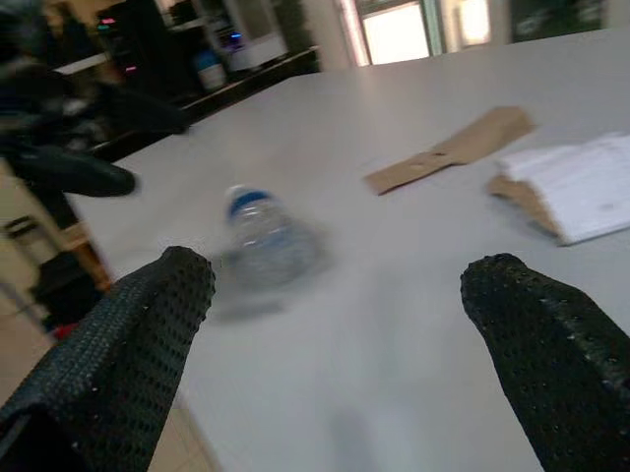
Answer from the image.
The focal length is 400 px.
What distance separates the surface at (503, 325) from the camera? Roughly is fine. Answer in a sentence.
The distance from the camera to the surface at (503, 325) is 8 centimetres.
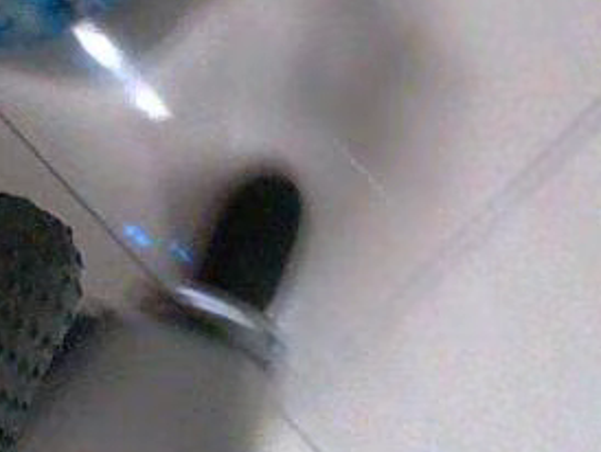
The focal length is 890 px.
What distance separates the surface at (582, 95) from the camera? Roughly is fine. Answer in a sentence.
The distance from the camera to the surface at (582, 95) is 63 centimetres.
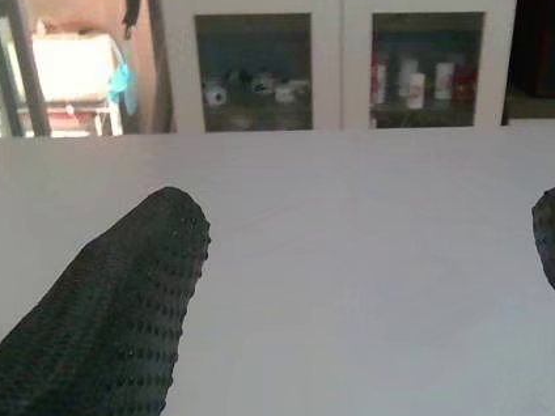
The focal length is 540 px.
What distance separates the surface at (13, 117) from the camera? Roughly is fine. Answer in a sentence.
The distance from the camera to the surface at (13, 117) is 139 centimetres.
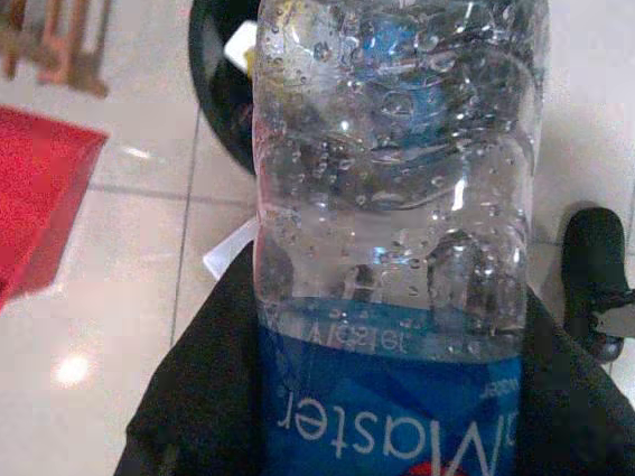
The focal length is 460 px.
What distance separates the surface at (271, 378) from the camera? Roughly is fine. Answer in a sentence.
The distance from the camera to the surface at (271, 378) is 7 centimetres.
